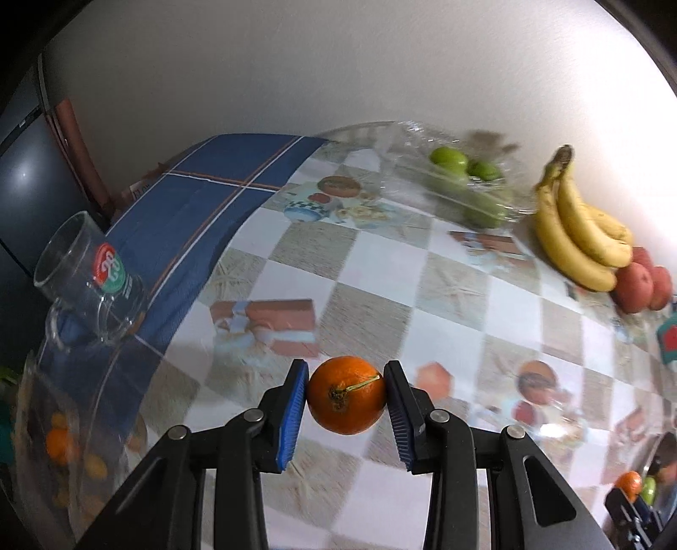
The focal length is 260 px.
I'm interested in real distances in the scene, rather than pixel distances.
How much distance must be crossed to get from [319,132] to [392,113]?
12.6 centimetres

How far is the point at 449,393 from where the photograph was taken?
17.4cm

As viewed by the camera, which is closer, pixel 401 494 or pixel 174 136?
pixel 401 494

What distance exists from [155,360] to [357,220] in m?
0.238

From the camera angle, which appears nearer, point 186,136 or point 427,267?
point 427,267

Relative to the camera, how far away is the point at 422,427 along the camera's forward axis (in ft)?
0.222

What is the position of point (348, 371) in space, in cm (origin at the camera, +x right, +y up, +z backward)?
(0.2, -3.1, -10.7)

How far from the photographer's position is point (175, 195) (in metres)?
0.302

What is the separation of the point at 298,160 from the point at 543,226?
0.330 meters

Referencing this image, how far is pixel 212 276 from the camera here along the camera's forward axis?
0.737 feet

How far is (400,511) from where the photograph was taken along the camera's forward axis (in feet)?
0.428

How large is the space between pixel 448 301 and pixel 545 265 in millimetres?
154

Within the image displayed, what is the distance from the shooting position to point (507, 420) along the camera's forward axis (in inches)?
6.26

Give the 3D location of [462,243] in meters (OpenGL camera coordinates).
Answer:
(0.124, 0.056, -0.245)

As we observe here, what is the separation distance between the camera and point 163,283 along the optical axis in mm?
223

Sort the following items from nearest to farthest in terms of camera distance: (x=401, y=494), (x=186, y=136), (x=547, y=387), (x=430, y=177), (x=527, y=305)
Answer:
(x=401, y=494) < (x=547, y=387) < (x=527, y=305) < (x=430, y=177) < (x=186, y=136)

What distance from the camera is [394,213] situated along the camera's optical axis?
10.42 inches
